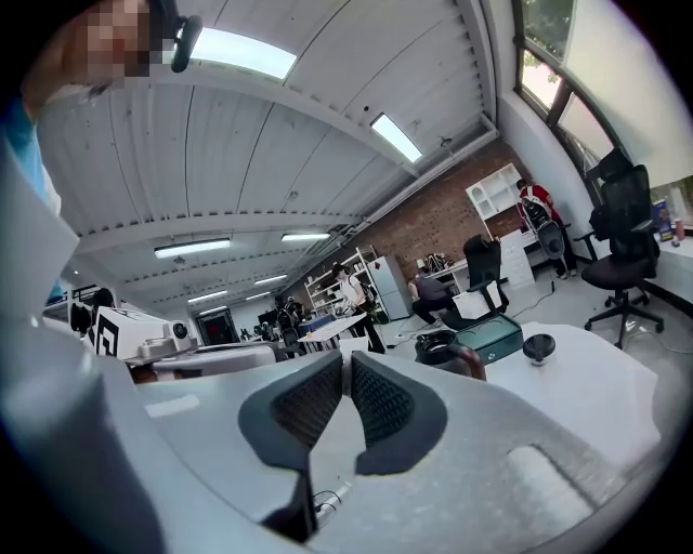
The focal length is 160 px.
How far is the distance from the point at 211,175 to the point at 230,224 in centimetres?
97.0

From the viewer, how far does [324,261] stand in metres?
5.036

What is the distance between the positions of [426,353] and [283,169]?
94.82 inches

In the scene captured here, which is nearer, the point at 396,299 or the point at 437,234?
the point at 437,234

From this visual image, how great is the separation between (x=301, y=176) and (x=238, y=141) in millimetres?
1024

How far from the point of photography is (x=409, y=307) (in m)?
3.526

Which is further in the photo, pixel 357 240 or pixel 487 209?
pixel 357 240

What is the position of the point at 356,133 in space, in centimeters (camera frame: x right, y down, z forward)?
(12.2, -161.8, 158.8)

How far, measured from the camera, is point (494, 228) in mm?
2341

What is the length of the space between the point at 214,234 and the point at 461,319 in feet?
12.279

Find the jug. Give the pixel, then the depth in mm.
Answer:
(449, 352), 269 mm

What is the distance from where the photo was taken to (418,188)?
306.4 centimetres

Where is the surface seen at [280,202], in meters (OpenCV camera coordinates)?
(-1.100, -1.155, 2.538)

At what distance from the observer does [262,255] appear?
4.144 metres

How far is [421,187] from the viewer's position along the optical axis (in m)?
3.053

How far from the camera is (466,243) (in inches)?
58.90

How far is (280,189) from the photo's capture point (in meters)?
2.241

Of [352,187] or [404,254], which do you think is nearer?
[352,187]
